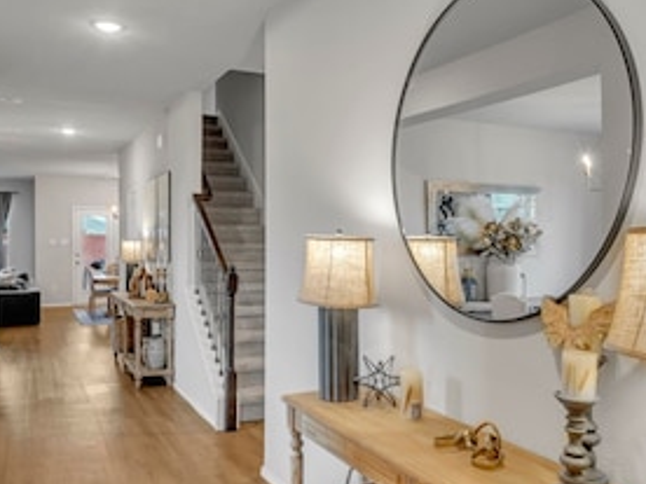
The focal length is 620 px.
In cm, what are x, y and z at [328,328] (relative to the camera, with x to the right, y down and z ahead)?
(2, 32, 228)

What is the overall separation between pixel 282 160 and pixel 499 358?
1858 millimetres

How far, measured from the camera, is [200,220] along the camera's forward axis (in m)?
5.11

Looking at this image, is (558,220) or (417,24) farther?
(417,24)

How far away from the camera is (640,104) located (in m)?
1.43

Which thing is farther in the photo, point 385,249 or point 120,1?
point 120,1

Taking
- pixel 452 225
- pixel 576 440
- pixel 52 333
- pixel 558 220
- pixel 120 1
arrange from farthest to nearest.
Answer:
pixel 52 333 > pixel 120 1 > pixel 452 225 > pixel 558 220 > pixel 576 440

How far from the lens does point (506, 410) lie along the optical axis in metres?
1.79

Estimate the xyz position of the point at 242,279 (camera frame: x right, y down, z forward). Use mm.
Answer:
(-689, 333, 5368)

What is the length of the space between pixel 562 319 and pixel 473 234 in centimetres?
55

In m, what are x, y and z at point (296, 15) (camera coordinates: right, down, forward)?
(-0.13, -1.14, 3.20)

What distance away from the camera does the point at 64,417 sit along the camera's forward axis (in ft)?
15.5

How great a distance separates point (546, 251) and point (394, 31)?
3.64ft

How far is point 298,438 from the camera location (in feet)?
7.64

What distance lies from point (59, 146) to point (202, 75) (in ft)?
15.0

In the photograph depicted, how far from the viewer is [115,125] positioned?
23.0 ft

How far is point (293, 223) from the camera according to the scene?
320 cm

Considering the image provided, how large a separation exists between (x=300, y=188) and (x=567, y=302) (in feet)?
5.85

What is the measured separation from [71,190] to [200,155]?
8536mm

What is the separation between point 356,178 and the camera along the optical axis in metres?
2.61

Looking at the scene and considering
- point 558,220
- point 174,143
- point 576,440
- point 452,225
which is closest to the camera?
point 576,440

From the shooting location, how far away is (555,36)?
1639mm

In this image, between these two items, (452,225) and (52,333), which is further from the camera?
(52,333)
